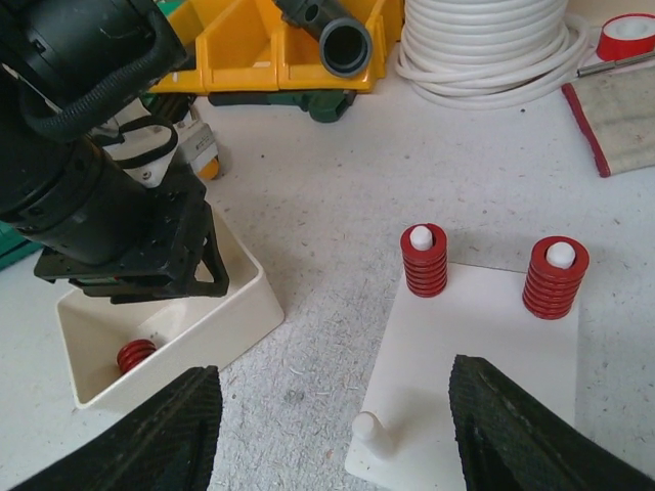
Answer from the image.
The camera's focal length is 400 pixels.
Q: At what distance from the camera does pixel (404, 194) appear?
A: approximately 0.376 metres
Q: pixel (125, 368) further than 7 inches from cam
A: yes
